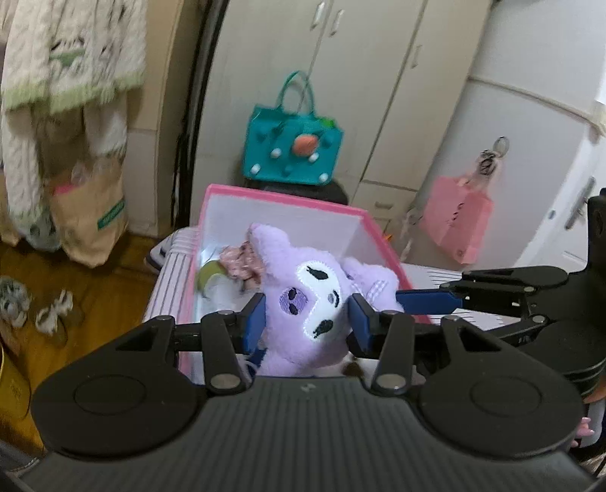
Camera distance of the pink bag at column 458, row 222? approximately 0.949 m
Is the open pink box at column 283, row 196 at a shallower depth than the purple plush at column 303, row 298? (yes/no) no
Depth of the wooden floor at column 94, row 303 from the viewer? approximately 0.832 m
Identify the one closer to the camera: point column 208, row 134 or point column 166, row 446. point column 166, row 446
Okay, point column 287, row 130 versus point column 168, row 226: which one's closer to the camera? point column 287, row 130
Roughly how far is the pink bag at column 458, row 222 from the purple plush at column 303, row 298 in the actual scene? approximately 0.990 m
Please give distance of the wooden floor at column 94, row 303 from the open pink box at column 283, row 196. approximately 0.981 m
